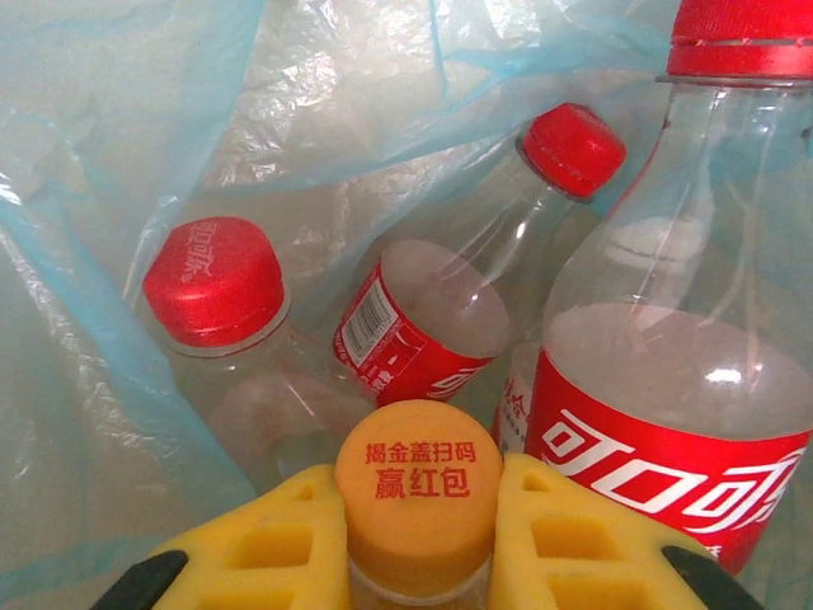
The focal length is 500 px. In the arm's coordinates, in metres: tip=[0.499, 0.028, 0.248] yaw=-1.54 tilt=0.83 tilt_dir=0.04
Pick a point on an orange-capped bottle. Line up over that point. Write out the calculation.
Orange-capped bottle: at (421, 477)
Going straight down, the gripper lands at: (417, 495)
Error right in the picture ~ 0.001 m
Error up in the picture ~ 0.002 m
Picture right, in the arm's axes = (cos(yaw), sin(yaw)) = (cos(-1.54), sin(-1.54)) = (0.031, -1.000)
Picture up, in the arm's axes = (-sin(yaw), cos(yaw)) = (1.000, 0.031)
Move = error right * picture right + error up * picture up = 0.001 * (0.031, -1.000) + 0.002 * (1.000, 0.031) = (0.002, -0.001) m
Goal = tip + move = (0.499, 0.028) + (0.002, -0.001) = (0.501, 0.027) m
Distance to move = sqrt(0.002**2 + (-0.001)**2) = 0.002 m
Lined up before the move (within 0.02 m)? 0.002 < 0.02, so yes
